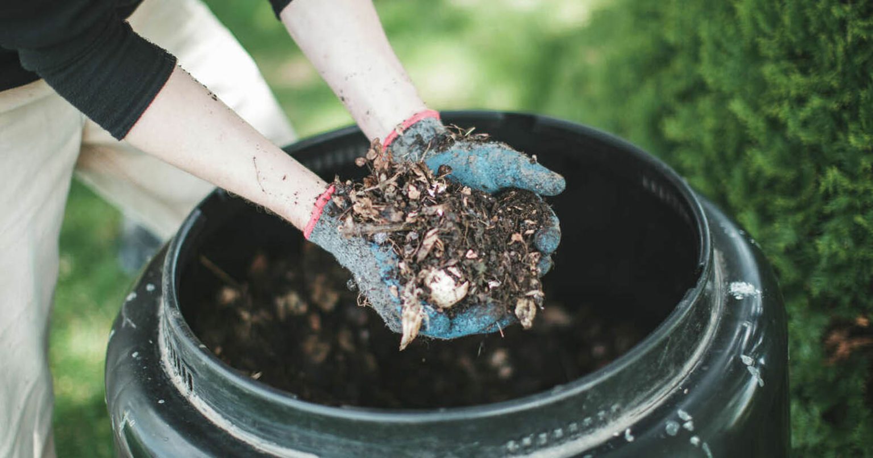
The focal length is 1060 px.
> If I'm looking through this camera, how far away is the pink glove cuff at (408, 124)?
About 104.9 cm
> Taking depth into account, what's the distance between the pink glove cuff at (408, 124) and the handful of compost at (444, 232)?
About 16.0 cm
> distance from camera to the handful of compost at (444, 232)?
About 93.6 cm
> Report the depth value at the spot at (842, 351).
About 118.1 cm
> What's the depth of the spot at (501, 124) in this frame?
About 115.2 cm
> is the spot at (238, 222) more distant from the lens than the spot at (745, 191)
Yes or no?
No
